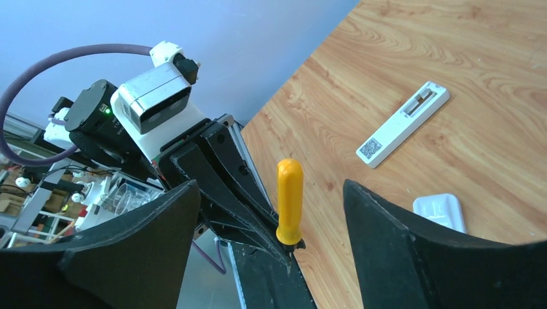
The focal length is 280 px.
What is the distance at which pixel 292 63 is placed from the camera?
0.740 m

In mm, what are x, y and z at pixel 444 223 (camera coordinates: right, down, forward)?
(193, 79, 305)

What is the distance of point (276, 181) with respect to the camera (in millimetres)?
563

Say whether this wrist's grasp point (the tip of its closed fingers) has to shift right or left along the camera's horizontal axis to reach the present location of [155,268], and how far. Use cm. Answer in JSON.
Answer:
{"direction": "left", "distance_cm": 3.2}

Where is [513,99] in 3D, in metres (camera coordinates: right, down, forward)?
(0.294, -0.065, 0.332)

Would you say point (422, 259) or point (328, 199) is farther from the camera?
point (328, 199)

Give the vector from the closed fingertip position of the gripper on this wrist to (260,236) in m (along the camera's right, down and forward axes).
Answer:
(-0.002, 0.050, 0.076)

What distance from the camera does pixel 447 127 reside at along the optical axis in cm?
37.2

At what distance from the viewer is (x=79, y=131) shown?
9.16 inches

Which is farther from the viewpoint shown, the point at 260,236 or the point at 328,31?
the point at 328,31

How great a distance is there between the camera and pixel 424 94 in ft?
1.319

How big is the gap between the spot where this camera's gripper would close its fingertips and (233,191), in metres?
0.080

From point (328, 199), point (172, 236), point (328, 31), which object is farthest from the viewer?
point (328, 31)

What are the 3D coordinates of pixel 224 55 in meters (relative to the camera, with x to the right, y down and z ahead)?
(-0.115, -0.243, 0.685)

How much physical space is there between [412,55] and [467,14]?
93 millimetres

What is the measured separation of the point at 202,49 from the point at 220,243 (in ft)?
1.473

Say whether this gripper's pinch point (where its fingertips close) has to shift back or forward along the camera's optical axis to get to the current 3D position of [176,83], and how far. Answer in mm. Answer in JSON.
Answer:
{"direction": "forward", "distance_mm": 32}

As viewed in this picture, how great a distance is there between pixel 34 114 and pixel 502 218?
871mm

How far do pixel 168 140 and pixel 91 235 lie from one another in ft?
0.481

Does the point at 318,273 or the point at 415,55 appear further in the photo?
the point at 415,55

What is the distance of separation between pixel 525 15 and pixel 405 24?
0.179 m

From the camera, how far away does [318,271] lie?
1.330 ft

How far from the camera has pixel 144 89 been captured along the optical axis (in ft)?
0.573

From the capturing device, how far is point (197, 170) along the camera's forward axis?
208mm

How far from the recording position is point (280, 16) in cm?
66.6

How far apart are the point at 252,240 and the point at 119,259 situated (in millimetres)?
183

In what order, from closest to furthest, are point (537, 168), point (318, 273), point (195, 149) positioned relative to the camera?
point (195, 149)
point (537, 168)
point (318, 273)
